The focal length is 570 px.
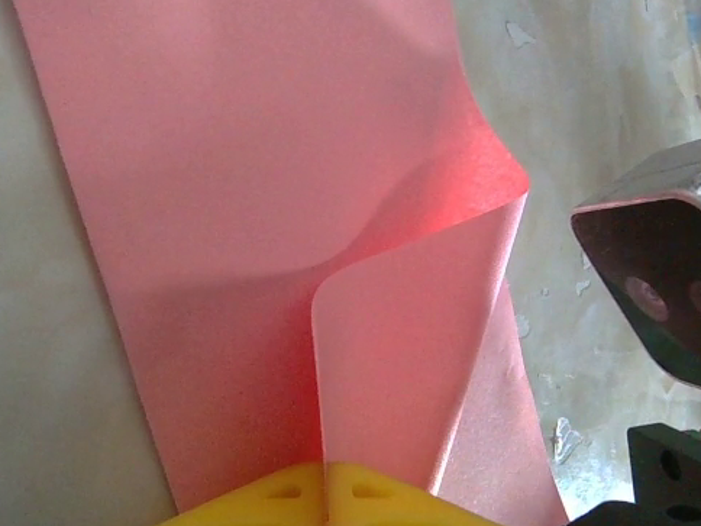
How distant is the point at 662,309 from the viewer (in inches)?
4.05

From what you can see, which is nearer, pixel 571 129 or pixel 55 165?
pixel 55 165

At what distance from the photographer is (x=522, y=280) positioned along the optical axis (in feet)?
0.505

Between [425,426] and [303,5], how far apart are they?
0.084 m

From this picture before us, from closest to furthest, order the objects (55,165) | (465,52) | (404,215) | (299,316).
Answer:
1. (55,165)
2. (299,316)
3. (404,215)
4. (465,52)

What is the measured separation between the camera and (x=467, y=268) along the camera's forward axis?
0.429 feet

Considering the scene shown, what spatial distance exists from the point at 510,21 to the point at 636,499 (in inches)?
4.98

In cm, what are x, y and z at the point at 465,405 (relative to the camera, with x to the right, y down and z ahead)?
(2.6, 3.2, 12.9)

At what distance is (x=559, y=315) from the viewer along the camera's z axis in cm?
17.0

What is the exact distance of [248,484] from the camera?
0.080m

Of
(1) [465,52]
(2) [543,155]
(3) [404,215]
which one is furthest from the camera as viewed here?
(2) [543,155]

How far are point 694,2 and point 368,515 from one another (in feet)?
1.026

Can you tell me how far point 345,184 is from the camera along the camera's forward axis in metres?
0.105

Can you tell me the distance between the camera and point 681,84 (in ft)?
0.873

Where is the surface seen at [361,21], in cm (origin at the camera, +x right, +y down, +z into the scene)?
(0.2, -4.7, 11.2)

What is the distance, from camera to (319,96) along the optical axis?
0.103 meters

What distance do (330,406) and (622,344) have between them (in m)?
0.144

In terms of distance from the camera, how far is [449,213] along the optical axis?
5.03 inches

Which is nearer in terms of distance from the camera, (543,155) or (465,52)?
(465,52)

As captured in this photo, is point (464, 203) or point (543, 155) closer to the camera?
point (464, 203)

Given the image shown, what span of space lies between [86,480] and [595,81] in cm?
19.1

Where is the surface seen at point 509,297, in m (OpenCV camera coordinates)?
(0.040, 0.009, 0.147)

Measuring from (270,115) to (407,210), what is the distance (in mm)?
37
